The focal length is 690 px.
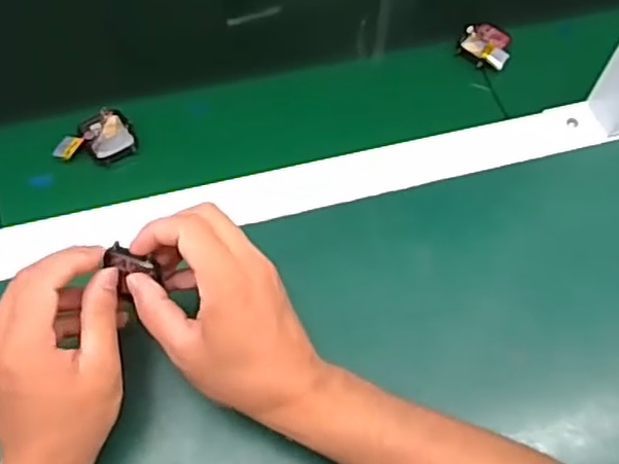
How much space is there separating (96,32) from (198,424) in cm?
106.5

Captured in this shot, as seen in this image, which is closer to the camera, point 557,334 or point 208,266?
point 208,266

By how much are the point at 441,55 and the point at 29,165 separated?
35.2 centimetres

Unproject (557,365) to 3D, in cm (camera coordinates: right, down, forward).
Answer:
(16.7, 9.0, 46.5)

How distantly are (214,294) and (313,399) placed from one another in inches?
3.16

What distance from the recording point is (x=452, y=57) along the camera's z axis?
600mm

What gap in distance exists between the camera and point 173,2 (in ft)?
4.19

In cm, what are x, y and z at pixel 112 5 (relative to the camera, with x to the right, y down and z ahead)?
(-36.5, -42.2, 129.3)

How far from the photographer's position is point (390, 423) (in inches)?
14.97

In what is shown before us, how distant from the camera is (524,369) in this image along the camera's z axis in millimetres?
463

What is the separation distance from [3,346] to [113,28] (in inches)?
42.57

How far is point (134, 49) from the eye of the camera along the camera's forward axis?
135.0 centimetres

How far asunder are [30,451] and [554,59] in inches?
28.10

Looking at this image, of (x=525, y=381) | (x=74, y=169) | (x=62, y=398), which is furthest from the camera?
(x=74, y=169)

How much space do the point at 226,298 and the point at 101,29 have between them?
3.616 feet

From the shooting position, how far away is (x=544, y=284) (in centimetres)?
48.3

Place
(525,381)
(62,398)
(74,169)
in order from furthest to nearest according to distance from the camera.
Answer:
1. (74,169)
2. (525,381)
3. (62,398)

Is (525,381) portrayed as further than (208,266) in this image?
Yes

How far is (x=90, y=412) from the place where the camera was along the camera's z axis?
15.06 inches

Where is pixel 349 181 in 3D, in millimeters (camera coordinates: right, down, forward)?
(32, -40, 542)

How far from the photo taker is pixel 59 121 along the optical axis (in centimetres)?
54.6

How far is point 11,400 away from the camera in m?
0.36
